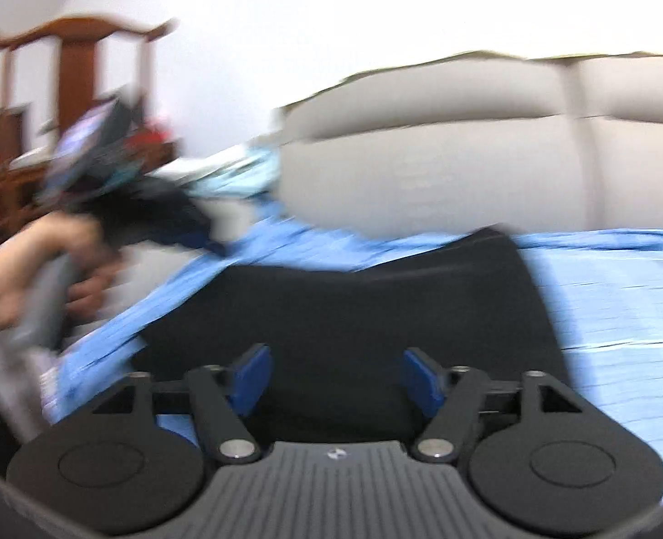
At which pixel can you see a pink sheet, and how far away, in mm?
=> I don't see any pink sheet in this image.
Determine the distance from the point at (428,454) to the sheet at pixel (615,307). Tell me briefly.
=> They're about 294 mm apart.
